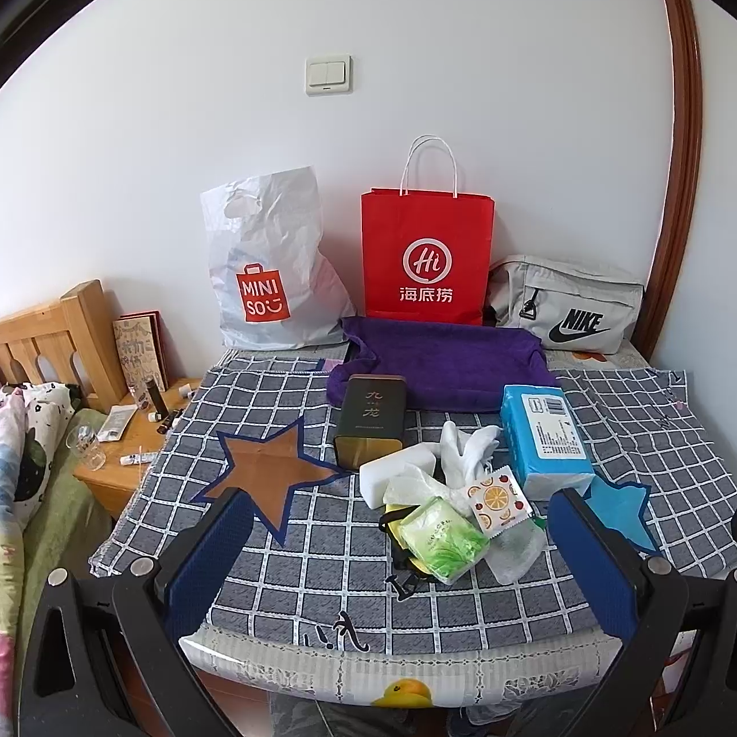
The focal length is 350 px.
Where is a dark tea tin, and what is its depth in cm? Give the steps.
Position in the image: (371, 416)
Edges: (338, 420), (403, 424)
Size in pixels = sqrt((403 - 338)**2 + (424 - 420)**2) = 65 px
Actual size ~ 7.6 cm
Depth = focal length * actual size / size in pixels = 350 * 7.6 / 65 = 40.9 cm
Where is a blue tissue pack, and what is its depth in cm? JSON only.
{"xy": [545, 439], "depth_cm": 39.2}
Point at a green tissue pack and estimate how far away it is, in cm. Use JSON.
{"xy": [443, 540], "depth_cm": 29.4}
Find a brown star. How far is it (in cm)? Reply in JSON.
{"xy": [270, 479], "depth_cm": 39.9}
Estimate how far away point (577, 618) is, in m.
0.263
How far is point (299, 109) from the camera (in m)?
0.497
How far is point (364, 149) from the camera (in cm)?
55.9
